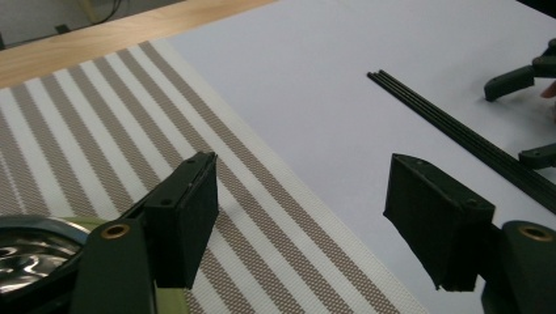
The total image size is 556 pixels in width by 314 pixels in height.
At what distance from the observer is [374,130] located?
256 millimetres

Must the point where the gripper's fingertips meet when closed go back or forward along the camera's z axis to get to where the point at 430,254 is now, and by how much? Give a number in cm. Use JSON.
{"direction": "back", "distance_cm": 3.5}

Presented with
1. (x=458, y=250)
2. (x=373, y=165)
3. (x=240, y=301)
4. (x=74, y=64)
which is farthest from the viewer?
(x=74, y=64)

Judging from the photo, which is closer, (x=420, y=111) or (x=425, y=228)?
(x=425, y=228)

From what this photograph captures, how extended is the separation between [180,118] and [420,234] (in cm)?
20.9

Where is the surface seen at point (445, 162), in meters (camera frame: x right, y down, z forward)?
(0.144, 0.005, 0.244)

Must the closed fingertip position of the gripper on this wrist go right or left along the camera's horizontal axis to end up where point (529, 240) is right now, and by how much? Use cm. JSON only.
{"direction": "right", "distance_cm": 4.5}

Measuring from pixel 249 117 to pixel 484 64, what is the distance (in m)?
0.287

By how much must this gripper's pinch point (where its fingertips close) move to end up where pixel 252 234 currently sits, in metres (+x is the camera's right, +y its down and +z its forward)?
(-0.027, 0.045, 0.078)

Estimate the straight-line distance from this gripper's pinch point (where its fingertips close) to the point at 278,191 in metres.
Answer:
0.101

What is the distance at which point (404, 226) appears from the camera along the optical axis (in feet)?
0.301

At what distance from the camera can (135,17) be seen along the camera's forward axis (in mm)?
348

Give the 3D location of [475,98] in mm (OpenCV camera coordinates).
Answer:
(206, -61, 296)

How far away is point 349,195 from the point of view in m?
0.217

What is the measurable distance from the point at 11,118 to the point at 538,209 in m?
0.429

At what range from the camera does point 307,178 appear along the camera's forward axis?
221mm

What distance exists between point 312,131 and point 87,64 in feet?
0.727

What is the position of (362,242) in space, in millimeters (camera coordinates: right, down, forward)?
(58, 59, 196)

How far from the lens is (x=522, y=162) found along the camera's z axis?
240 mm

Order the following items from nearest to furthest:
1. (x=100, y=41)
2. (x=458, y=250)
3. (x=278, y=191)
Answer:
1. (x=458, y=250)
2. (x=278, y=191)
3. (x=100, y=41)

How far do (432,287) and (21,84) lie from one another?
1.191 feet

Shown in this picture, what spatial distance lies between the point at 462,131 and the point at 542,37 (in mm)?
253

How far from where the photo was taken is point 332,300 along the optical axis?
0.571 feet

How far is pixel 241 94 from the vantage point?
0.866 feet

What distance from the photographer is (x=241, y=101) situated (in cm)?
25.9

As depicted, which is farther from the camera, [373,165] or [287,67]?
[287,67]

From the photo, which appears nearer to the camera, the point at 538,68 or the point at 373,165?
the point at 373,165
